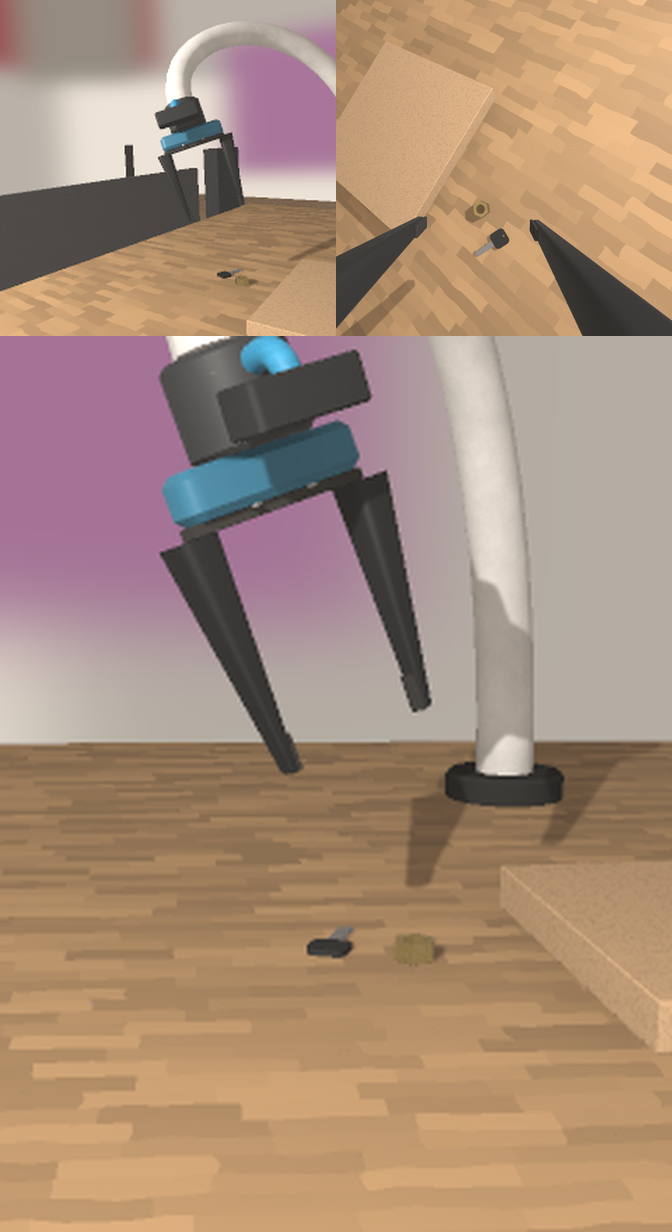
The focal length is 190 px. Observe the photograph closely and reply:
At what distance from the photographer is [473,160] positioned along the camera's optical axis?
11.04 inches

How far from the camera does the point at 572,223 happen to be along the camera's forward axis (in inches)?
9.44

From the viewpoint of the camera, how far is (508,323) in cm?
23.6

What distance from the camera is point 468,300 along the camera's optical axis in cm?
25.0

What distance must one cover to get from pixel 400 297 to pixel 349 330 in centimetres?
10.2

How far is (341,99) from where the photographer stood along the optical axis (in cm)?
36.0

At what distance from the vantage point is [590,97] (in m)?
0.260

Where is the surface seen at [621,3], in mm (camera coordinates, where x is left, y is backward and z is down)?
(-159, -273, -225)

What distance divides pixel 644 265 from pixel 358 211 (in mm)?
407

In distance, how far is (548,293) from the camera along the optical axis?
23.2 centimetres

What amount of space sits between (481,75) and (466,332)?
362 mm

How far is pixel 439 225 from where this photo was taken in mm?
275

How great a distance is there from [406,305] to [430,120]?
0.268 m

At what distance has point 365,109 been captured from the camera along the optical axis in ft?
1.020

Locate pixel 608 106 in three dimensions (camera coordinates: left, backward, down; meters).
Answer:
(-0.132, -0.254, -0.078)

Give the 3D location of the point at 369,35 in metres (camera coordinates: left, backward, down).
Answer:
(0.273, -0.372, -0.268)
